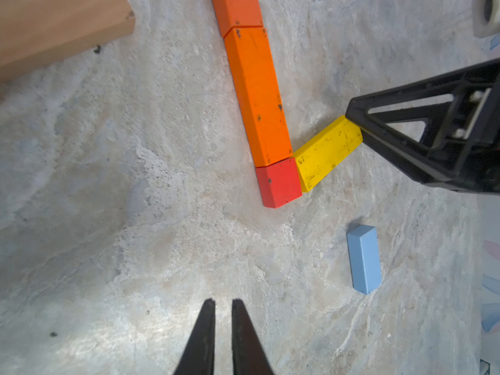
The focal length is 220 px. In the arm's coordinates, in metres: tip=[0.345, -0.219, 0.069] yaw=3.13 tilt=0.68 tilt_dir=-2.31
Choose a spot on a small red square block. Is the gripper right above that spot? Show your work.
Small red square block: at (277, 176)
Spot straight below the gripper: (185, 267)
Gap right in the picture ≈ 0.064 m
Gap up in the picture ≈ 0.057 m
Picture right, in the arm's axes = (cos(yaw), sin(yaw)) = (cos(3.13), sin(3.13)) = (-1.000, 0.012)
Picture up, in the arm's axes = (-sin(yaw), cos(yaw)) = (-0.012, -1.000)
Move = gap right × picture right + gap up × picture up = 0.064 × (-1.000, 0.012) + 0.057 × (-0.012, -1.000) = (-0.065, -0.056) m
New position = tip + move = (0.345, -0.219) + (-0.065, -0.056) = (0.280, -0.275) m
Distance to move = √((-0.065)² + (-0.056)²) = 0.086 m
Lined up (within 0.02 m)? 0.086 ≥ 0.02, so no
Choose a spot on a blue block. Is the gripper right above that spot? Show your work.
Blue block: at (365, 264)
Spot straight below the gripper: (185, 267)
Gap right in the picture ≈ 0.183 m
Gap up in the picture ≈ -0.023 m
Picture right, in the arm's axes = (cos(yaw), sin(yaw)) = (cos(3.13), sin(3.13)) = (-1.000, 0.012)
Picture up, in the arm's axes = (-sin(yaw), cos(yaw)) = (-0.012, -1.000)
Move = gap right × picture right + gap up × picture up = 0.183 × (-1.000, 0.012) + (-0.023) × (-0.012, -1.000) = (-0.183, 0.025) m
New position = tip + move = (0.345, -0.219) + (-0.183, 0.025) = (0.162, -0.194) m
Distance to move = √((-0.183)² + 0.025²) = 0.185 m
Lined up (within 0.02 m)? 0.185 ≥ 0.02, so no
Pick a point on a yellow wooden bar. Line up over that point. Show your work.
Yellow wooden bar: at (326, 150)
Spot straight below the gripper: (185, 267)
Gap right in the picture ≈ 0.119 m
Gap up in the picture ≈ 0.079 m
Picture right, in the arm's axes = (cos(yaw), sin(yaw)) = (cos(3.13), sin(3.13)) = (-1.000, 0.012)
Picture up, in the arm's axes = (-sin(yaw), cos(yaw)) = (-0.012, -1.000)
Move = gap right × picture right + gap up × picture up = 0.119 × (-1.000, 0.012) + 0.079 × (-0.012, -1.000) = (-0.120, -0.078) m
New position = tip + move = (0.345, -0.219) + (-0.120, -0.078) = (0.225, -0.297) m
Distance to move = √((-0.120)² + (-0.078)²) = 0.143 m
Lined up before moving (within 0.02 m)? 0.143 ≥ 0.02, so no
